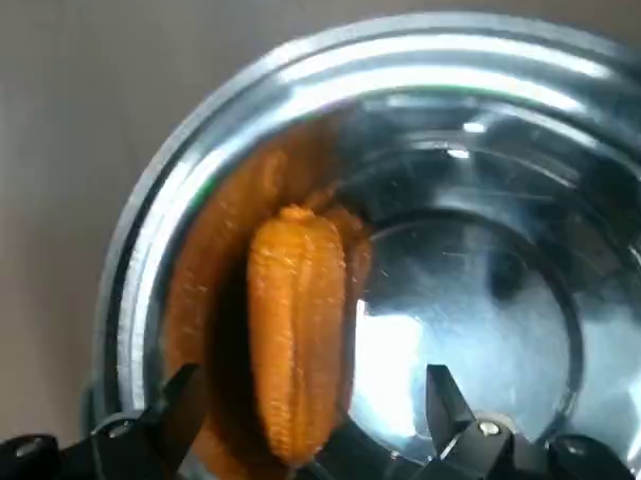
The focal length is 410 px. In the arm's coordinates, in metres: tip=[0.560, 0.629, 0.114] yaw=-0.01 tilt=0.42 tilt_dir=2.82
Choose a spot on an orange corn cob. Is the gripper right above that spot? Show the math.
Orange corn cob: at (296, 321)
Spot straight below the gripper: (382, 325)
Error right in the picture ≈ -0.024 m
Error up in the picture ≈ 0.012 m
Picture right, in the arm's axes = (cos(yaw), sin(yaw)) = (cos(-0.01), sin(-0.01)) = (1.000, -0.010)
Picture up, in the arm's axes = (-sin(yaw), cos(yaw)) = (0.010, 1.000)
Move = error right · picture right + error up · picture up = -0.024 · (1.000, -0.010) + 0.012 · (0.010, 1.000) = (-0.024, 0.012) m
New position = tip + move = (0.560, 0.629) + (-0.024, 0.012) = (0.536, 0.641) m
Distance to move = √((-0.024)² + 0.012²) = 0.027 m
Lined up (within 0.02 m)? 0.027 ≥ 0.02, so no
